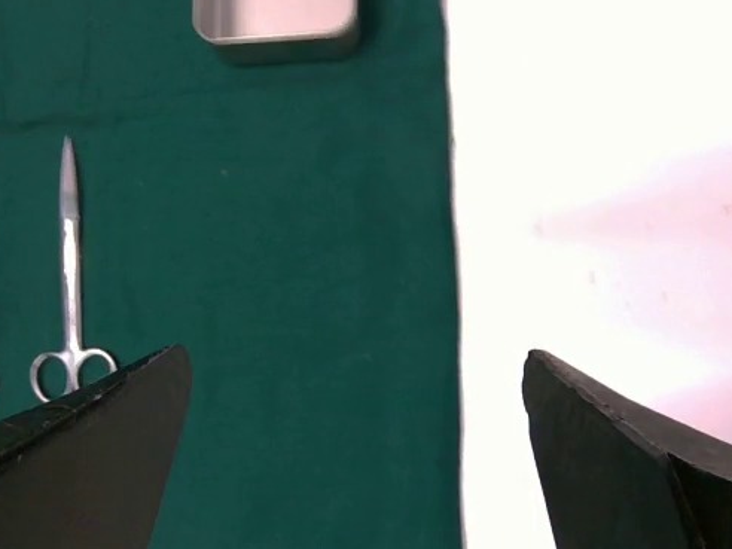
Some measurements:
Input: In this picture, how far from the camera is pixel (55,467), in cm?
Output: Somewhere near 8.9cm.
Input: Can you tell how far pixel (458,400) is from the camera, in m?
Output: It's 0.307m away.
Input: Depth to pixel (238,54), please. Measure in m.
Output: Estimated at 0.333m.
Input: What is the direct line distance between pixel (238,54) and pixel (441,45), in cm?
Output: My estimate is 11.4cm.
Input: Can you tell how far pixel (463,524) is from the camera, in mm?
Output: Pixel (463,524) sits about 302mm away.
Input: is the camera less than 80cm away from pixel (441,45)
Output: Yes.
